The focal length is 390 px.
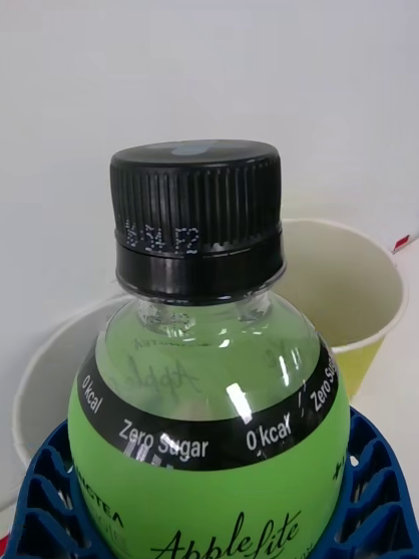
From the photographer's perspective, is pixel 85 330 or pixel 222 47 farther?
pixel 85 330

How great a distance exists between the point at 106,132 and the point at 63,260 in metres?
0.122

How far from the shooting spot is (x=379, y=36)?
44.4 cm

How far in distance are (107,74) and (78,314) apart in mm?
229

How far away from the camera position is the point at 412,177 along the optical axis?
655 millimetres

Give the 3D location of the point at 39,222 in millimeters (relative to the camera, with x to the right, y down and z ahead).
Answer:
(-144, -48, 334)

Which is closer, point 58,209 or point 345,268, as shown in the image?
point 58,209

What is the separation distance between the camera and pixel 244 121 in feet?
1.316

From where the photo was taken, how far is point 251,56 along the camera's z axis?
1.203 feet

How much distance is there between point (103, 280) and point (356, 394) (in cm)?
39.3

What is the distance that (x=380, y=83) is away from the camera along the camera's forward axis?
48.6cm

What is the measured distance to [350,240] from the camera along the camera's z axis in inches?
18.89

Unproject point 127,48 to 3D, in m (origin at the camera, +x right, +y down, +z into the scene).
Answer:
(-0.064, -0.180, 0.302)

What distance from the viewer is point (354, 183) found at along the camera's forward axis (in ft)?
1.872

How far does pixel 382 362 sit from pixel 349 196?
0.849ft

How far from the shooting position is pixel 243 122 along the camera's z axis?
401 mm

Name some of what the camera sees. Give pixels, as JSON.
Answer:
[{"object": "bottle", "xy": [215, 417]}]
